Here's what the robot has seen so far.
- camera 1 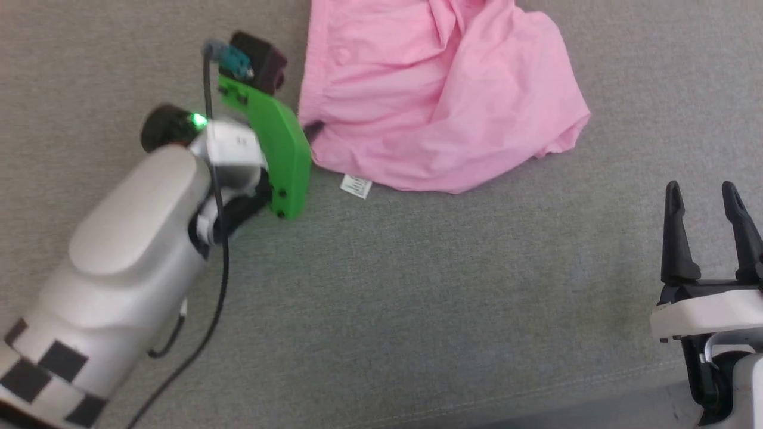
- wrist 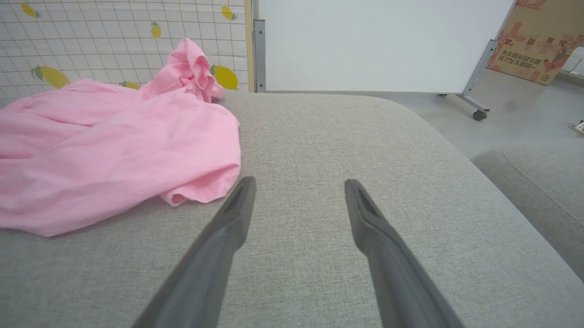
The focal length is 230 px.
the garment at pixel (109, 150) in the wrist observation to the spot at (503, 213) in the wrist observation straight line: 0.375 m.
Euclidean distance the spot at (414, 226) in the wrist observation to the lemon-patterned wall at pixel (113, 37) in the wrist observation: 0.965 m.
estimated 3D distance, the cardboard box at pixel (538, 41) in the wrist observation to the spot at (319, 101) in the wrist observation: 2.649 m.
